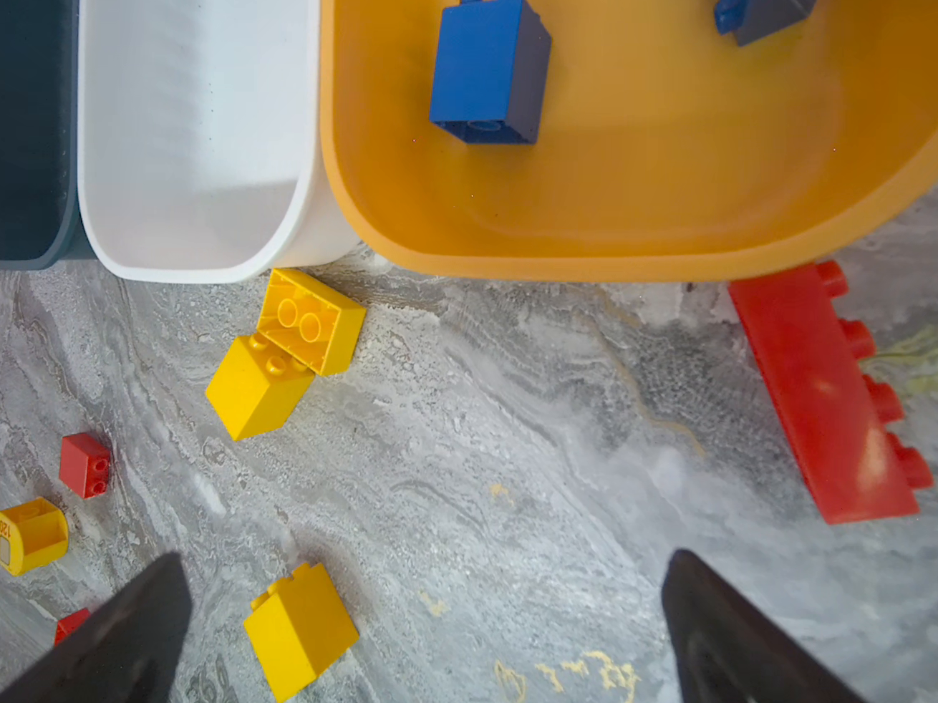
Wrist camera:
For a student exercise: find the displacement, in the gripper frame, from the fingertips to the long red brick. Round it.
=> right 0.11 metres, up 0.01 metres, forward 0.04 metres
